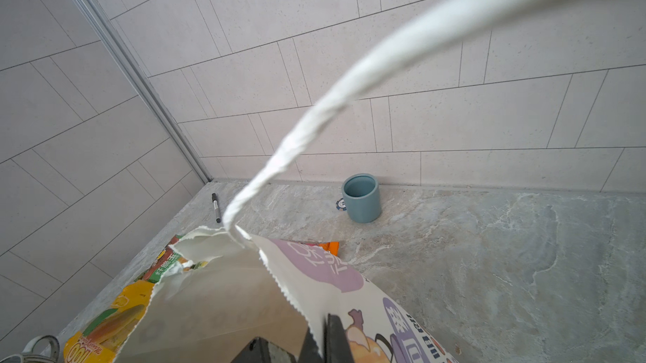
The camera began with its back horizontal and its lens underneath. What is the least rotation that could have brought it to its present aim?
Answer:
55 degrees
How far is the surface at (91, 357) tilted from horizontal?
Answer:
14 degrees
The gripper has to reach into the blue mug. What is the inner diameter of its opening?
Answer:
6.5 centimeters
